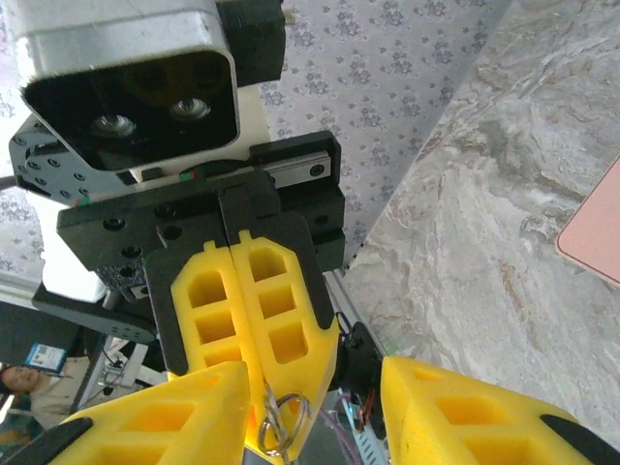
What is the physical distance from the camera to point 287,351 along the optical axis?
116mm

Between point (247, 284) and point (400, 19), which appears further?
point (400, 19)

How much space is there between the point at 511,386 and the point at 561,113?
344 millimetres

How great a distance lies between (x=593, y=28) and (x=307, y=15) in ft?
1.405

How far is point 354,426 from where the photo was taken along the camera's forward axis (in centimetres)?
60.0

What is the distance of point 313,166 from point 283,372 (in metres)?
0.077

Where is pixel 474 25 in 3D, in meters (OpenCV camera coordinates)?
(0.319, -0.406, 0.734)

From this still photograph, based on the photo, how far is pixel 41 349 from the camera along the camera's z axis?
0.849 m

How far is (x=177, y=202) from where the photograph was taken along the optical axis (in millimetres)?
124

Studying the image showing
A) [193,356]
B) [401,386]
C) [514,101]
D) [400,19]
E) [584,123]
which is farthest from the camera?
[400,19]

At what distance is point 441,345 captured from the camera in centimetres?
51.1

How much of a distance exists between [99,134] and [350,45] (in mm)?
701

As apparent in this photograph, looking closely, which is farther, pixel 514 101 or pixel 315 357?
pixel 514 101

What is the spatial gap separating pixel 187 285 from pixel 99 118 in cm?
5.1

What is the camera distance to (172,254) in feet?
0.377

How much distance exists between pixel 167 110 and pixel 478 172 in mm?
566

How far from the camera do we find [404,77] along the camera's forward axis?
29.37 inches

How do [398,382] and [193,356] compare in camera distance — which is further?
[193,356]

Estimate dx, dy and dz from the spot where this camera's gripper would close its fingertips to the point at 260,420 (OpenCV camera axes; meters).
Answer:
(-0.015, 0.016, 0.010)

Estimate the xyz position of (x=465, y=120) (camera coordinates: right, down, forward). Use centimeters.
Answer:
(26.4, -19.3, 64.5)

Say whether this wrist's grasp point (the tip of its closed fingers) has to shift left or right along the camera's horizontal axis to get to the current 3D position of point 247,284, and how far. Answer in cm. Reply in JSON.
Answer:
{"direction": "left", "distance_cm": 2.0}

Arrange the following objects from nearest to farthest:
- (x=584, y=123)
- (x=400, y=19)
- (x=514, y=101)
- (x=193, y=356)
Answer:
(x=193, y=356), (x=584, y=123), (x=514, y=101), (x=400, y=19)

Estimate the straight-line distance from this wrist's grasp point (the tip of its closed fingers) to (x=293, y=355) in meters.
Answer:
0.025

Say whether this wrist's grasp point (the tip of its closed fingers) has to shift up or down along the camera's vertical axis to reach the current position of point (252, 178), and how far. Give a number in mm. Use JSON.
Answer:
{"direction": "up", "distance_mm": 54}

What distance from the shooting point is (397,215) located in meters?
0.719

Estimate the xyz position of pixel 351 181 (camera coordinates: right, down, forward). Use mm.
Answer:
(85, -110, 811)

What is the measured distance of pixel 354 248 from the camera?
87.8cm
